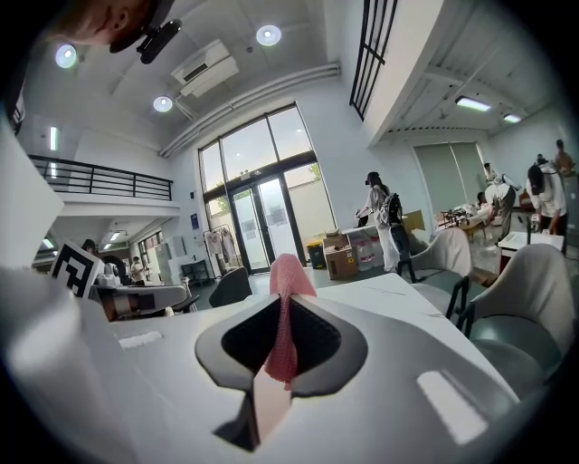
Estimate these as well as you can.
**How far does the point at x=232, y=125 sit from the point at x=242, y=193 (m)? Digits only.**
2.07

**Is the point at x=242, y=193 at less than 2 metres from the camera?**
no

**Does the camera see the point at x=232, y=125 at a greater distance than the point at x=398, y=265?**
yes

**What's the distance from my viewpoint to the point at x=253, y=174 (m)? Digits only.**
3.27

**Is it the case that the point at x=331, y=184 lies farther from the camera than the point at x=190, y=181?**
no

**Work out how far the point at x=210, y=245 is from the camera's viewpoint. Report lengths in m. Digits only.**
3.32

